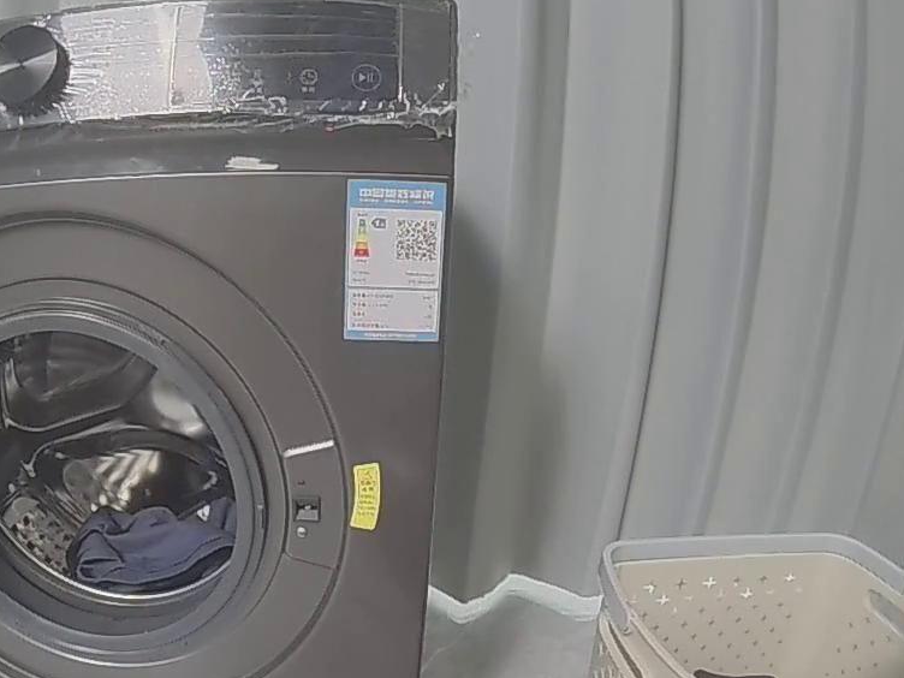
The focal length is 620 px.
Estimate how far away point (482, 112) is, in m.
0.878
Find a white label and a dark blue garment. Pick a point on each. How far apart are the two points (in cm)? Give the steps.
White label: pixel (397, 222), depth ≈ 41.2 cm
Dark blue garment: pixel (156, 543), depth ≈ 68.5 cm
Gap in the image plane ≈ 37.3 cm
Depth gap = 68.5 - 41.2 = 27.3 cm
Straight-line distance = √(gap in the image plane² + depth gap²) = √(37.3² + 27.3²) = 46.2 cm
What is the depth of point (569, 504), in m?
1.118
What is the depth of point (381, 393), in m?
0.452
